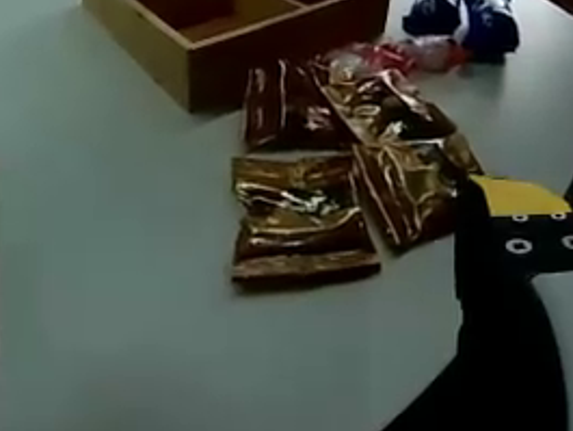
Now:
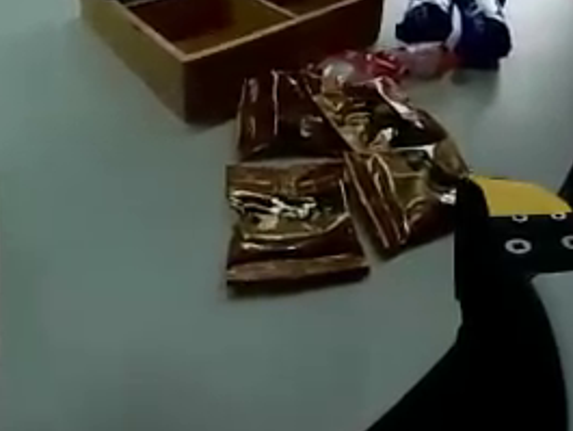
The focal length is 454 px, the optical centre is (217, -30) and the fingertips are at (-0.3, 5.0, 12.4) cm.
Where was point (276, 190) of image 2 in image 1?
[285, 183]
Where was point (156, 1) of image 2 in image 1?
out of view
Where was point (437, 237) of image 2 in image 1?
[447, 233]
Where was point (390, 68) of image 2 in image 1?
[398, 60]
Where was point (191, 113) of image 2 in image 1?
[195, 103]
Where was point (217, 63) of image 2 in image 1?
[222, 52]
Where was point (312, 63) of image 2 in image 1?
[319, 55]
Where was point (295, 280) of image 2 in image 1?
[303, 277]
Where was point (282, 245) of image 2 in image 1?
[290, 240]
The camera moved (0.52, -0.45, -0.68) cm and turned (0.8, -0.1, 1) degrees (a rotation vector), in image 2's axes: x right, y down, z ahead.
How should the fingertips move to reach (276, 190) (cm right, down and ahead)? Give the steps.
In image 1: (285, 183)
Lens distortion: large, but it has little effect on this depth
Without the rotation = (285, 183) rotated by (-0.8, 0.1, -1) degrees = (290, 190)
Parallax in x = 290 - 276 = 14 px
Pixels from centre = 290 - 217 = 73 px
Depth = (focal length * move right - pixels from centre * move ahead) / parallax = (454 * 0.52 - 73 * (-0.68)) / 14 = (236.08 - (-49.64)) / 14 = 285.72 / 14 = 20.4 cm
Right of the camera ~ 2.9 cm
Down from the camera ~ 10.9 cm
Offset = (right, down, depth) - fingertips = (2.9, 10.9, 20.4) - (-0.3, 5.0, 12.4) = (3.2, 5.9, 8.0) cm
Would closing now pinch that exact spot? no
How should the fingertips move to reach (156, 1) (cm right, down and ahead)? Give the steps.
In image 1: out of view, so can't triangulate
Estimated depth ~ 36.6 cm
Right of the camera = (x - centre x) * depth / focal length = (156 - 217) * 36.6 / 454 = -4.9 cm
Down from the camera = (y - centre y) * depth / focal length = (1 - (-30)) * 36.6 / 454 = 2.5 cm
Offset = (right, down, depth) - fingertips = (-4.9, 2.5, 36.6) - (-0.3, 5.0, 12.4) = (-4.6, -2.5, 24.2) cm
Would closing now pinch that exact spot? no
